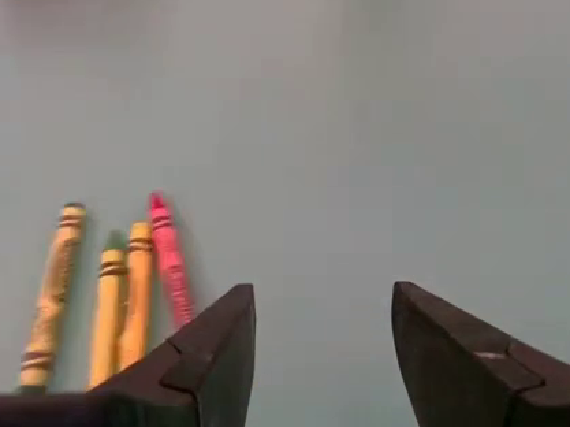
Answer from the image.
Work out how much the end effector should move sideways and vertically to point at the yellow crayon @ 38,359. Report lengths in centimeters. Round it. Don't use digits.
left ten centimetres, down four centimetres

Should the hand be moved left or right to match up with the yellow-orange crayon @ 111,277?
left

How far away from the fingertips is the red crayon @ 171,270? Report lengths in centimeters. Round it. Don't use digits.
eight centimetres

